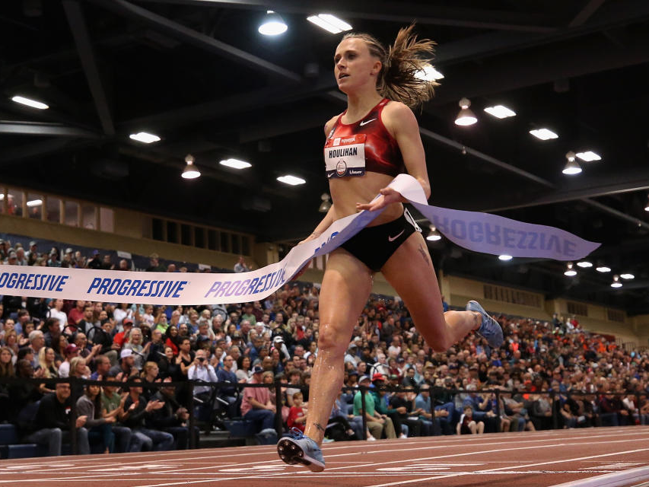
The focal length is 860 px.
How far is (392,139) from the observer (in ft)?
13.7

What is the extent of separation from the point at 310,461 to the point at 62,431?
22.8 ft

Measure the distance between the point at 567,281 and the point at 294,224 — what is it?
21437mm

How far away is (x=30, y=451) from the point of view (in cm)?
954

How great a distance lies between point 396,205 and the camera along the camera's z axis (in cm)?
408

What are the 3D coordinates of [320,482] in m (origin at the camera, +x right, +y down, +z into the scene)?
(-0.02, 1.11, 4.02)

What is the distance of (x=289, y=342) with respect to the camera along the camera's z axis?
58.9ft

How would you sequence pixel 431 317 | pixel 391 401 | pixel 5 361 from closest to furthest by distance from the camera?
pixel 431 317 < pixel 5 361 < pixel 391 401

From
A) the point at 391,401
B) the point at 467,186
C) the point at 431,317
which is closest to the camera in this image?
the point at 431,317

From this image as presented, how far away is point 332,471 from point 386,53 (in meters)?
2.36

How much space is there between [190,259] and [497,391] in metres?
11.5

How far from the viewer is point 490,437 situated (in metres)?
11.9

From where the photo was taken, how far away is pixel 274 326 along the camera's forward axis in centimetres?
1843

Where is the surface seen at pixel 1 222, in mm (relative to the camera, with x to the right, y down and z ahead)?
(-7718, -501, 20746)

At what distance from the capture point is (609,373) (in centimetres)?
3041

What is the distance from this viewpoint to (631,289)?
4410 cm

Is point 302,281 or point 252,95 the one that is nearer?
point 252,95

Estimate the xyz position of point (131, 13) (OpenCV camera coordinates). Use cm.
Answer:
(-263, -313, 1178)

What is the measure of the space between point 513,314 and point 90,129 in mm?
28219

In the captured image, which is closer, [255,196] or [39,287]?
[39,287]

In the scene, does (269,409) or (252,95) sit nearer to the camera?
(269,409)

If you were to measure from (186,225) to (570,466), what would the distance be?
22292mm

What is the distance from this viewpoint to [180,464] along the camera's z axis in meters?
6.48
